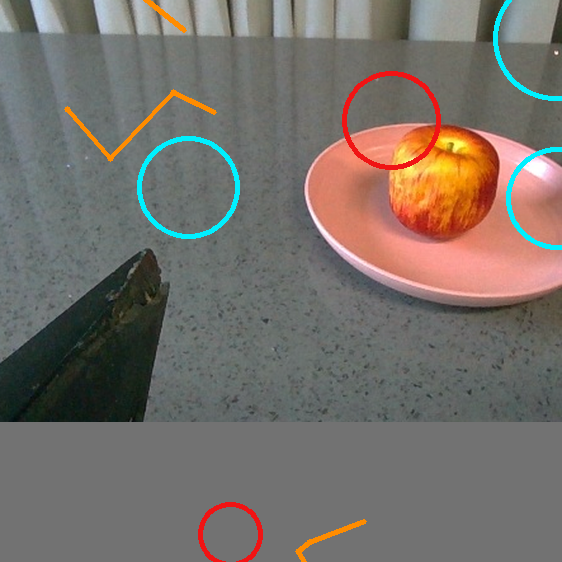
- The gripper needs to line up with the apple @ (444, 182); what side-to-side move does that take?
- 6.6 cm right.
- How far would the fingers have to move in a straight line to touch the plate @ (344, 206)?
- Around 25.8 cm.
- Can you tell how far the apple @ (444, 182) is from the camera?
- Around 29.9 cm.
